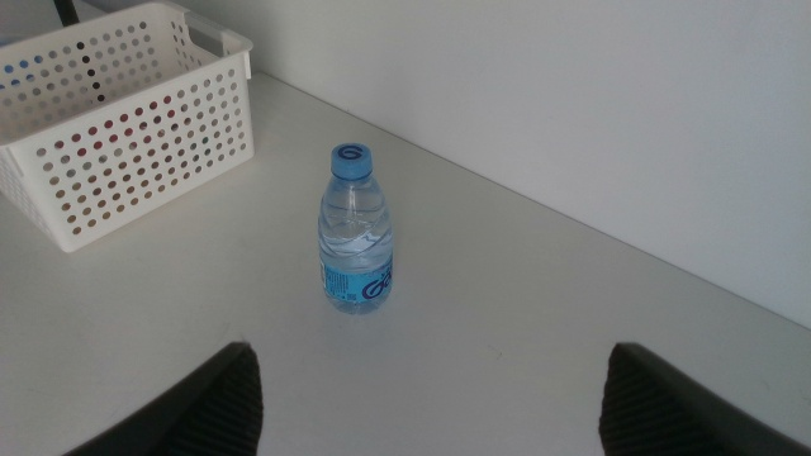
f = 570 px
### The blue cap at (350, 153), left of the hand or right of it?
Left for the blue cap at (350, 153).

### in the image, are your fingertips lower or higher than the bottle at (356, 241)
In the image, the fingertips appear lower than the bottle at (356, 241).

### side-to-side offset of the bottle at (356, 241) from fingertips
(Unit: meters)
I'd say 0.049 meters to the left.

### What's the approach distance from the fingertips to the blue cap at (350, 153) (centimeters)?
About 34.3 centimeters along the axis.

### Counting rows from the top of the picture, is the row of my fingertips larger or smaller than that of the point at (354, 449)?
The row number is smaller for the fingertips.

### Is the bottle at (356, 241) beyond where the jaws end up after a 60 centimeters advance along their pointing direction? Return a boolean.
false

